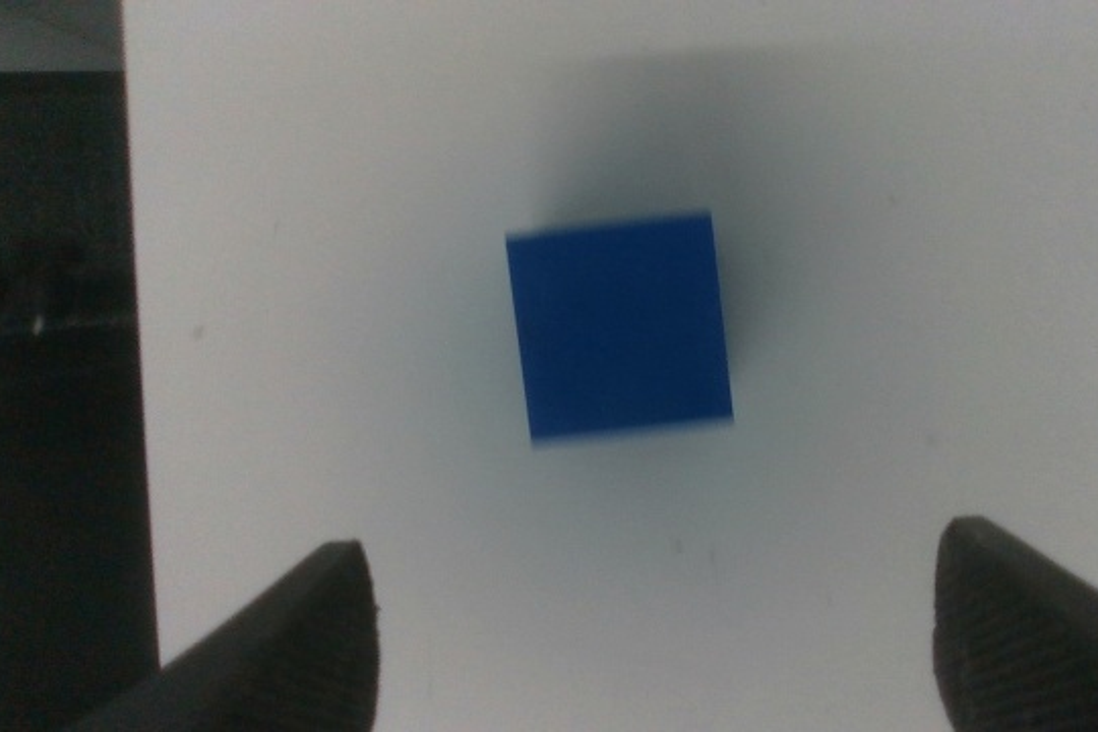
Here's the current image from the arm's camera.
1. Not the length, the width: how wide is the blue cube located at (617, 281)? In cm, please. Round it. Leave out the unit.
5
